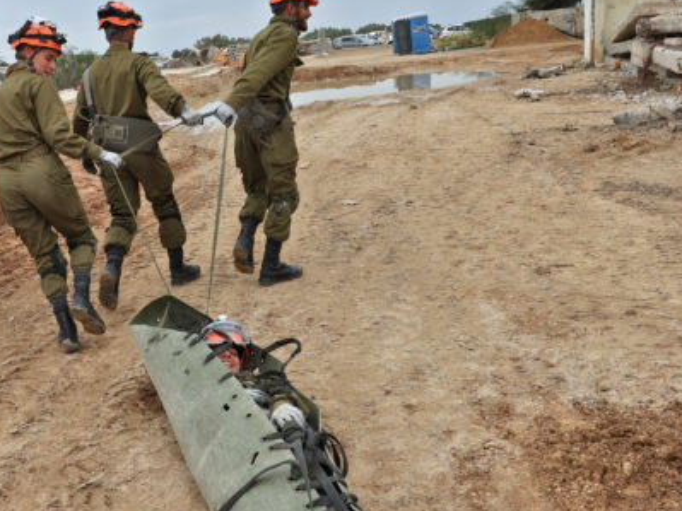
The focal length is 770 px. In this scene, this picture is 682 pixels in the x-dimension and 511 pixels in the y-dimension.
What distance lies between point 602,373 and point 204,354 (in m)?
2.04

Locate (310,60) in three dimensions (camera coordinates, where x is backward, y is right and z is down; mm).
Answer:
(-36293, -1509, -8952)

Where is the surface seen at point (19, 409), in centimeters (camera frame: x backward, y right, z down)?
(-404, -178, 85)

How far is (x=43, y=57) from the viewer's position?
467 cm

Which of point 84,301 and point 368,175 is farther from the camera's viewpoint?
point 368,175

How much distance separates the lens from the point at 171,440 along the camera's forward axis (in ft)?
12.0

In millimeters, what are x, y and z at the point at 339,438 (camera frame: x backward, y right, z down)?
(-3634, -11, 875)

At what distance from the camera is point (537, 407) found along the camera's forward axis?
12.4 ft

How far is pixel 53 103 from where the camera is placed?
4545 millimetres

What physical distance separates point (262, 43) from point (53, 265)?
2.13 m

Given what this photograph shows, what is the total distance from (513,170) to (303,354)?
5.04 metres

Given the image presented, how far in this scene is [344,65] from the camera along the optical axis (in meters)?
28.5

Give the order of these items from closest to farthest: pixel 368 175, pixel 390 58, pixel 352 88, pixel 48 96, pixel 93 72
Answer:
pixel 48 96, pixel 93 72, pixel 368 175, pixel 352 88, pixel 390 58

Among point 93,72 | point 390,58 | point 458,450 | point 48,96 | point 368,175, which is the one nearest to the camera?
point 458,450

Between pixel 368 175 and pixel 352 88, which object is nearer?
pixel 368 175

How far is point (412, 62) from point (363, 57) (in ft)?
25.7

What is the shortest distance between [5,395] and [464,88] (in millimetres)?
14871

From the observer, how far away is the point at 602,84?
51.7ft

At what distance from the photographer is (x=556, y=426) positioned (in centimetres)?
359

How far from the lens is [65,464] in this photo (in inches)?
137

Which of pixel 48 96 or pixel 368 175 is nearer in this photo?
pixel 48 96

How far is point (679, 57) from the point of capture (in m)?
13.3

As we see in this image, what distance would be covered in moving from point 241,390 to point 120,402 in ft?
4.29
